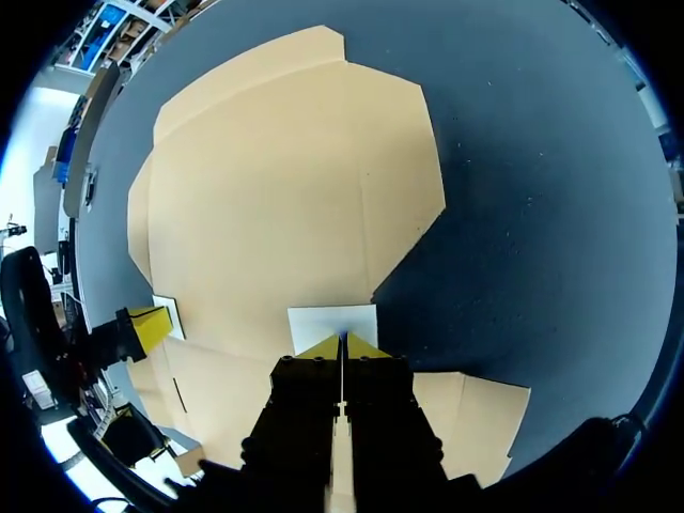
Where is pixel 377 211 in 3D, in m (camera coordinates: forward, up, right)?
(0.098, 0.020, 0.015)

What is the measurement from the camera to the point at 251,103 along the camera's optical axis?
0.110m

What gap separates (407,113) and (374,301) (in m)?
0.093

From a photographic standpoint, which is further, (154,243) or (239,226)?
(154,243)

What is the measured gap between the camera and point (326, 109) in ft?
0.327

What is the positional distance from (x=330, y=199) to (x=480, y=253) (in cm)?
7.4

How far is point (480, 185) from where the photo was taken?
86 mm

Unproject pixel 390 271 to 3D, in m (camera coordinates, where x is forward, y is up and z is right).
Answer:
(0.098, -0.007, 0.020)

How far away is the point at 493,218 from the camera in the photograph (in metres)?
0.086

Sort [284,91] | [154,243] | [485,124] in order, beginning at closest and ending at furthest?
[485,124] < [284,91] < [154,243]

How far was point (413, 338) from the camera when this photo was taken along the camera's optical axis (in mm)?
98

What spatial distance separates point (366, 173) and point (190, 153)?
132 mm

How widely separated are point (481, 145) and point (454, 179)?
2.5cm

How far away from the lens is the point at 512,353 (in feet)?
0.281

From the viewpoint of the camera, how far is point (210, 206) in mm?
121

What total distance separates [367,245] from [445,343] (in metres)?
0.060

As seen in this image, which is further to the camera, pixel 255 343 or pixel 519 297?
pixel 255 343

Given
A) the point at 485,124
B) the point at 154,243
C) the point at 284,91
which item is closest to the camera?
the point at 485,124

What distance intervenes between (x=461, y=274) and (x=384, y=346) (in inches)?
1.97

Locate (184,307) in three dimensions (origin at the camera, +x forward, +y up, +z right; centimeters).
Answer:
(13.3, -3.7, -11.9)

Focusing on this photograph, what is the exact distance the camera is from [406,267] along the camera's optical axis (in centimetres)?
9.7

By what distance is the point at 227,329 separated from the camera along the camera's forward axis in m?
0.124

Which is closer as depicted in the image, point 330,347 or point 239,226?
point 330,347
